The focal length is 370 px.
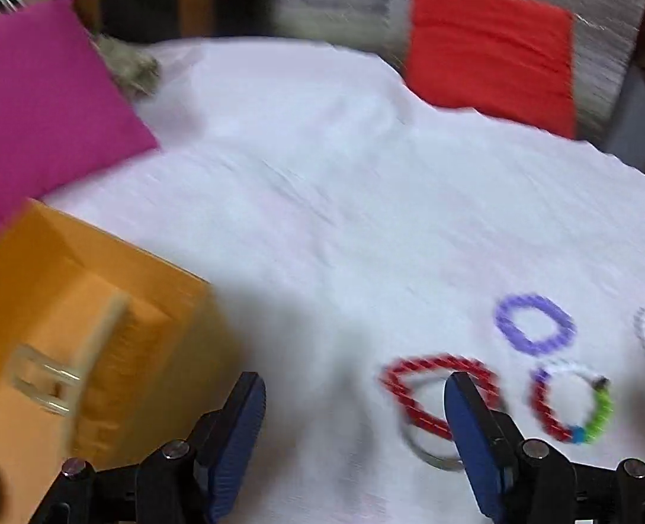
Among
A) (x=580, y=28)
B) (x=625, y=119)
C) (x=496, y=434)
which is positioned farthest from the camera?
(x=625, y=119)

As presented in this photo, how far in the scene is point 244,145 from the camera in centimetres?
43.2

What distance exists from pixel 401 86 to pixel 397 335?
475 millimetres

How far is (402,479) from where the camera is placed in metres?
0.157

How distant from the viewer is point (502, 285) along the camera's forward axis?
9.73 inches

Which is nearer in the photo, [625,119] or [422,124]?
[422,124]

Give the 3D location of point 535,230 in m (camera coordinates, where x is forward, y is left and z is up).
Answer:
(0.303, -0.201, 0.033)

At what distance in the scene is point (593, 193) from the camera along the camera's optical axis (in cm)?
38.4

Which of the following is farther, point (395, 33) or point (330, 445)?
point (395, 33)

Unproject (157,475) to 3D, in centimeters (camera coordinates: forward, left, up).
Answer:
(6.8, 4.0, -4.8)

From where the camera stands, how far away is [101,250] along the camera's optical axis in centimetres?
19.5

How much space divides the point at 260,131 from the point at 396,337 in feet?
1.174

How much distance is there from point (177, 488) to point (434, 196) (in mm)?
329

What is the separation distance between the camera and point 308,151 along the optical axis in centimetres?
41.0

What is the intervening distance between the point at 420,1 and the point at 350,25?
8.09 inches

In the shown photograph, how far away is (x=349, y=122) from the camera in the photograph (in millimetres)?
456

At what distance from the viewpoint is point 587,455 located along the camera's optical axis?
150mm

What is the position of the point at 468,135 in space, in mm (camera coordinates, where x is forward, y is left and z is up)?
(485, -213, 191)

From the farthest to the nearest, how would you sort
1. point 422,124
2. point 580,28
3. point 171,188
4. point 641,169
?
point 641,169 > point 580,28 > point 422,124 > point 171,188

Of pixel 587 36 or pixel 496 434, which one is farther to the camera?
pixel 587 36

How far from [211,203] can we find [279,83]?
0.269m

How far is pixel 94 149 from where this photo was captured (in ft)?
1.216

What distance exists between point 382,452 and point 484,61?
76.3 cm
